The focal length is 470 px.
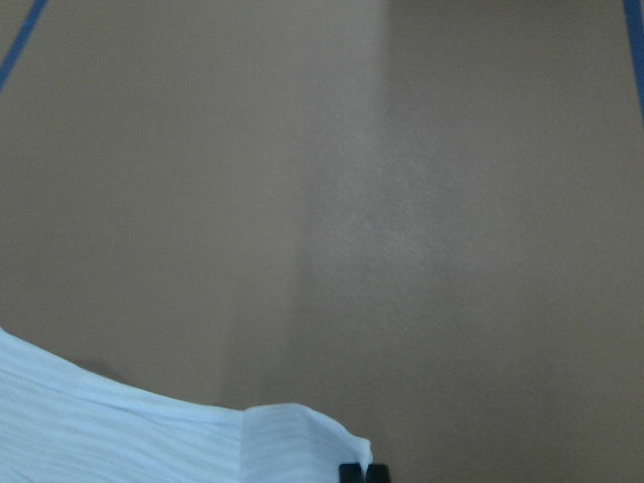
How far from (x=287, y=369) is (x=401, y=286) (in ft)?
0.223

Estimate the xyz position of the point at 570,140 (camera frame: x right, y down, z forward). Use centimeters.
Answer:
(13.6, -5.5, 25.6)

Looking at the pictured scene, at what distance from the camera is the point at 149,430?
208 millimetres

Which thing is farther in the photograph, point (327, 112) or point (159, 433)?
point (327, 112)

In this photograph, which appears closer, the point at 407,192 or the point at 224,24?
the point at 407,192

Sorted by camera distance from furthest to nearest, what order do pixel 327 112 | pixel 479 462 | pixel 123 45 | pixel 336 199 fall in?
pixel 123 45 → pixel 327 112 → pixel 336 199 → pixel 479 462

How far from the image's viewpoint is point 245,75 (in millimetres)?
293

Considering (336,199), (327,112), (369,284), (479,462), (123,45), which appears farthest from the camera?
(123,45)

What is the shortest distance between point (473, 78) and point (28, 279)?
0.274 meters

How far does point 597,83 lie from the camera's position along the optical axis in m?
0.270

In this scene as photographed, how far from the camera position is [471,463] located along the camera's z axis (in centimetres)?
19.4

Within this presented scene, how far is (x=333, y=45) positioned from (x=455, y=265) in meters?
0.164

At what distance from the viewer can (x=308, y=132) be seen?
0.271 meters

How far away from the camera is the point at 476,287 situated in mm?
226

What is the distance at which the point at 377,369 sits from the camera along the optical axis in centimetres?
21.3

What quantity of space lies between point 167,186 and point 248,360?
111mm

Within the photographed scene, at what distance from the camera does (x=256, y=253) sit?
242mm

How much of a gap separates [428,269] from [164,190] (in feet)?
0.495

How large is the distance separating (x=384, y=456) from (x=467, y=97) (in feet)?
0.656

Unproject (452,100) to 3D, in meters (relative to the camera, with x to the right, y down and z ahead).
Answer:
(0.076, -0.082, 0.273)

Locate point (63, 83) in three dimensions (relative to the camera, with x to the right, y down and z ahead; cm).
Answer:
(-16.9, -10.2, 30.3)

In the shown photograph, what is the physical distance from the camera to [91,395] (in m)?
0.216

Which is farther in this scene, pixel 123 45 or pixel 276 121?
pixel 123 45
